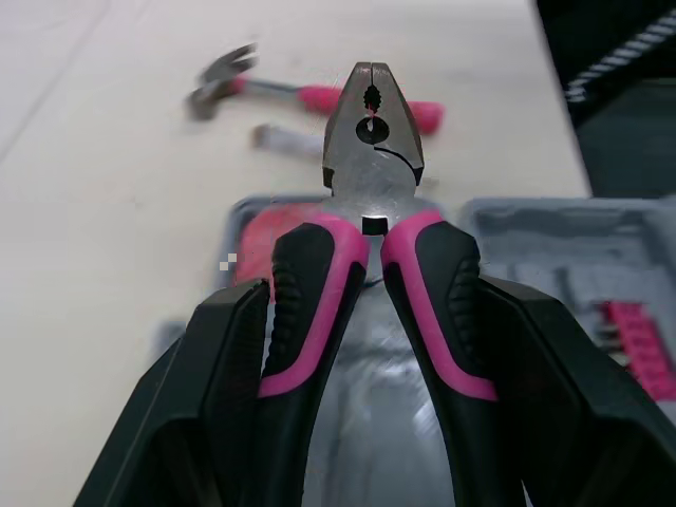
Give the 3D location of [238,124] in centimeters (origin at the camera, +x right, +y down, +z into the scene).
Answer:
(-7.3, -9.4, 30.3)

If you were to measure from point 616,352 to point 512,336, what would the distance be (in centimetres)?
16.6

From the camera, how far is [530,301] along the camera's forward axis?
2.76 inches

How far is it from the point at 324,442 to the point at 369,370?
0.122 ft

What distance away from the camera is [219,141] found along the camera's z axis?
0.971ft

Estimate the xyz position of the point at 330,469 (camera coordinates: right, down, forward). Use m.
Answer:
(-0.003, 0.091, 0.175)

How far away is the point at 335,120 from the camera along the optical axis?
11.9 cm

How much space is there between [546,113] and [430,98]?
0.275 feet

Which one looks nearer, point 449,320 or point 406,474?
point 449,320

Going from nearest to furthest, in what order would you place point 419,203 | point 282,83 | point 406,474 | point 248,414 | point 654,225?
1. point 248,414
2. point 419,203
3. point 406,474
4. point 654,225
5. point 282,83

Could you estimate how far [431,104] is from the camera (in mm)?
281

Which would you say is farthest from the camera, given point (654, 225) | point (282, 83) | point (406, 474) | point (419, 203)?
point (282, 83)

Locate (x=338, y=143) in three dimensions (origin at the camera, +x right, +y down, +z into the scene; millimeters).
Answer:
(0, -31, 116)

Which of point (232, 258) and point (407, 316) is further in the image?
point (232, 258)

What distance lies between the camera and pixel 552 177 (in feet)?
0.87

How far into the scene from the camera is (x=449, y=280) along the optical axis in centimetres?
8.2

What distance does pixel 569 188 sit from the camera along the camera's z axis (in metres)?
0.26

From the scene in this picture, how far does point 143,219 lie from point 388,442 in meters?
0.20

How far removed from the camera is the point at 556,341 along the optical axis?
0.06 meters

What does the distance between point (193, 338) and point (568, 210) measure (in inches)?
8.70

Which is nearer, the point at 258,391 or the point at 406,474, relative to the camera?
the point at 258,391

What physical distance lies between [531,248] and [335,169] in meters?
0.15

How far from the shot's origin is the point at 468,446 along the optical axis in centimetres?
6.8
